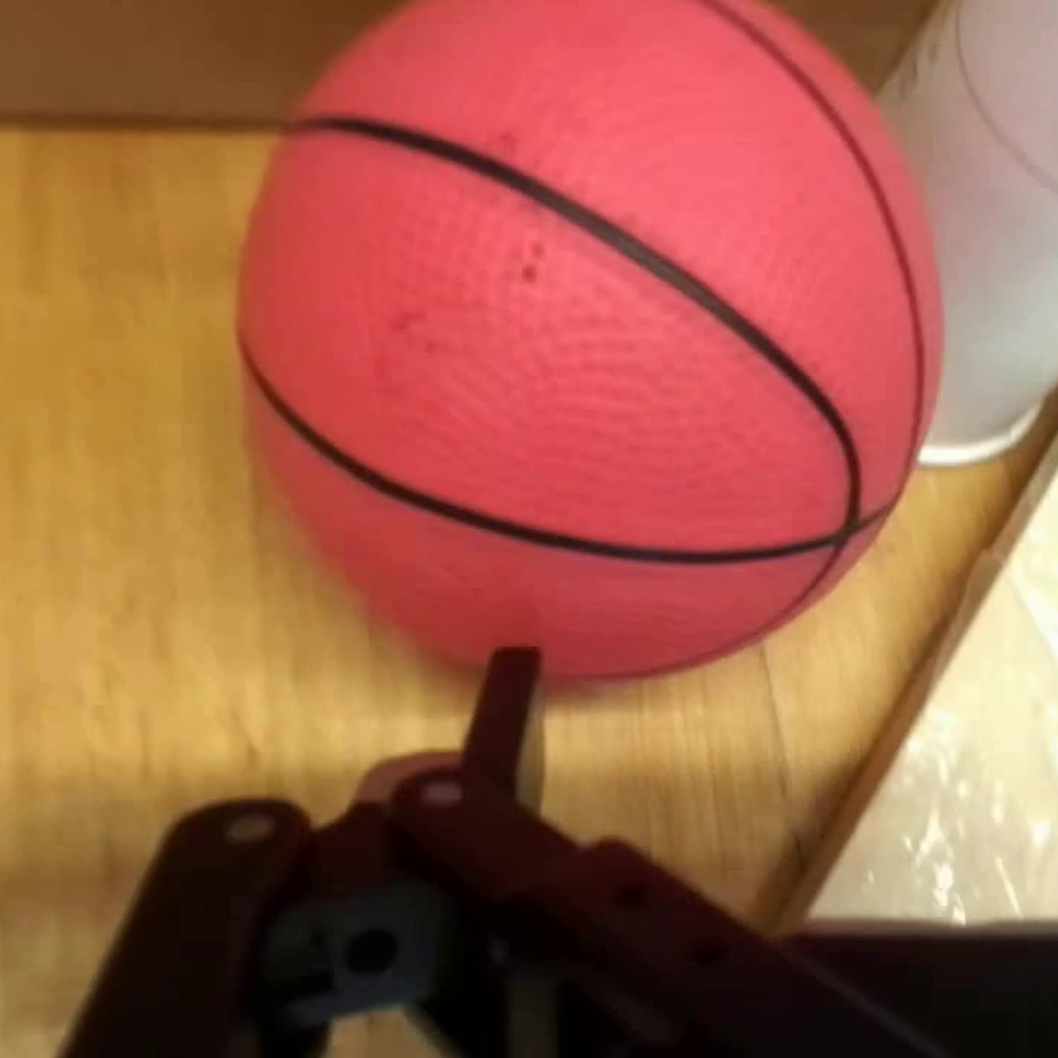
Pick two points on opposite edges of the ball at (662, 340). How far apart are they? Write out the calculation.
True span ≈ 10.9 cm
Edges: (240, 340), (941, 340)
Span in the image = 941 − 240 = 701 px
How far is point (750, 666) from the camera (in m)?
0.243
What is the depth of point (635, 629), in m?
0.170
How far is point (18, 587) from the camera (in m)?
0.211
